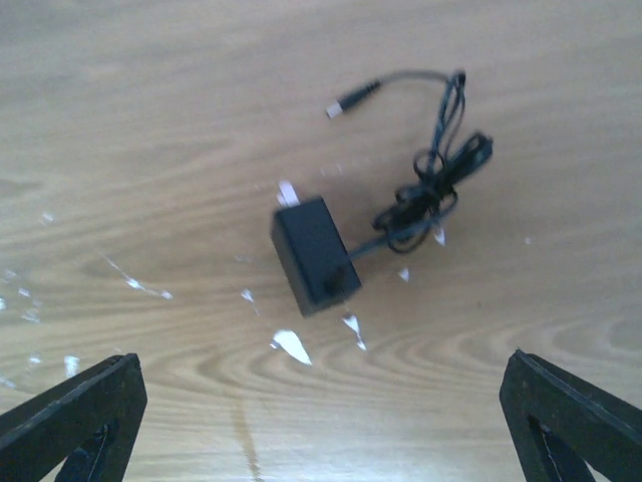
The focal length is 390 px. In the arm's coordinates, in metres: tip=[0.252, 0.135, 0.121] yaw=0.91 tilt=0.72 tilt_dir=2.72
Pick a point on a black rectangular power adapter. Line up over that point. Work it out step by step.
Black rectangular power adapter: at (319, 270)
Where the gripper would land: (369, 355)
Offset right in the image ≈ -0.017 m
Offset up in the image ≈ 0.039 m
Image right, in the arm's axes = (cos(yaw), sin(yaw)) = (cos(0.91), sin(0.91)) = (0.614, 0.790)
Image up, in the arm's axes = (-sin(yaw), cos(yaw)) = (-0.790, 0.614)
Move = offset right * image right + offset up * image up = -0.017 * (0.614, 0.790) + 0.039 * (-0.790, 0.614) = (-0.041, 0.011) m
Goal = tip + move = (0.252, 0.135) + (-0.041, 0.011) = (0.211, 0.146) m
Length of the move = sqrt((-0.041)^2 + 0.011^2) = 0.042 m
Lined up before the move (within 0.02 m)? 0.042 >= 0.02, so no
